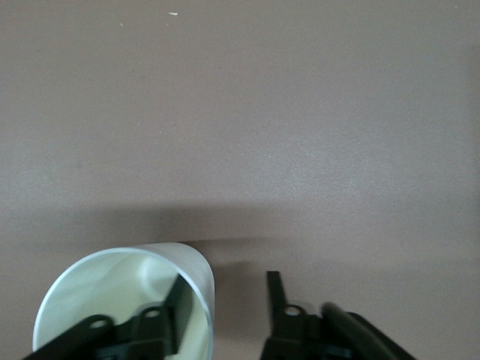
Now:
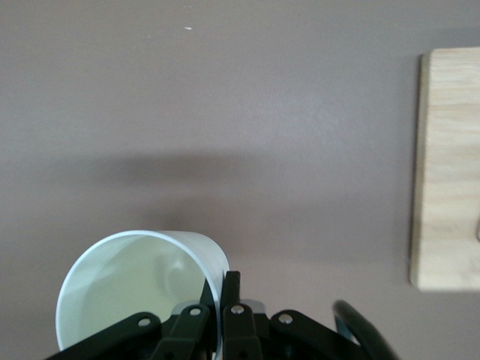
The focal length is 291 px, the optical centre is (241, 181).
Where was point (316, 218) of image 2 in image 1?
[354, 280]
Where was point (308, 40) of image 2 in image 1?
[331, 30]
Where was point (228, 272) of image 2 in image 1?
on the gripper
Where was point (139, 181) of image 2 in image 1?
[88, 220]
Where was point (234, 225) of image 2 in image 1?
[227, 290]
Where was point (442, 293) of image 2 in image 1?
out of view
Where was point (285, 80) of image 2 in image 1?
[301, 80]
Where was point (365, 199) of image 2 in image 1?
[427, 251]
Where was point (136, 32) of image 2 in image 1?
[101, 20]
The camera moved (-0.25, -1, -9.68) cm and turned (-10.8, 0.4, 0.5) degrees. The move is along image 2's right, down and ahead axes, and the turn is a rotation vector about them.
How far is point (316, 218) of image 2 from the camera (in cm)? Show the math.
Match in image 1: (354, 280)
Lens distortion: small
Corrected for the turn = (354, 280) rotated by (10.8, -0.4, -0.5) degrees = (347, 221)
Disparity in x = 347 - 316 = 31 px
Pixels from centre = 347 - 241 = 106 px
Depth = (focal length × move right - pixels from centre × move ahead) / disparity = (291 × (-0.25) - 106 × (-9.68)) / 31 = (-72.75 - (-1026.08)) / 31 = 953.33 / 31 = 30.8 cm
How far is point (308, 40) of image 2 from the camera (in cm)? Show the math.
Match in image 1: (331, 30)
Lens distortion: small
Corrected for the turn = (331, 30) rotated by (10.8, -0.4, -0.5) degrees = (339, -49)
Disparity in y = -49 - 40 = -89 px
Pixels from centre = -49 - 181 = -230 px
Depth = (focal length × move down - pixels from centre × move ahead) / disparity = (291 × (-1) - (-230) × (-9.68)) / (-89) = (-291 - 2226.4) / (-89) = -2517.4 / (-89) = 28.3 cm
